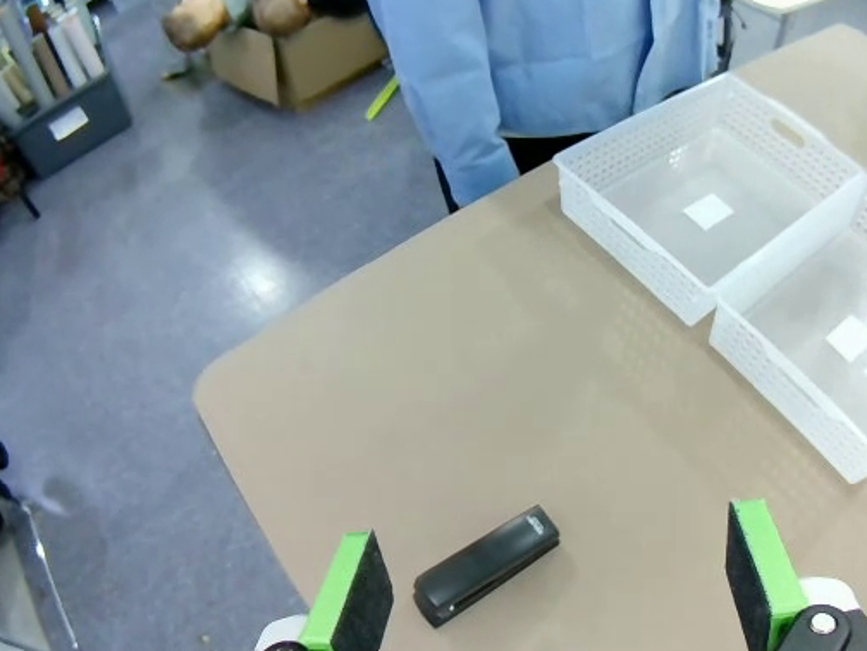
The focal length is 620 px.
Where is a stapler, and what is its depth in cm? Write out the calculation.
Location: (487, 565)
Endpoints: (418, 608), (549, 520)
Apparent span = sqrt((549 - 418)^2 + (608 - 520)^2) = 158 px
Actual span: about 11.7 cm
Depth = focal length * actual span / apparent span = 620 * 11.7 / 158 = 45.9 cm
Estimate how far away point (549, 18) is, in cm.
63.7
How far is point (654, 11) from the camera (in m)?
0.67
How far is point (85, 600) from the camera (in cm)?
125.3
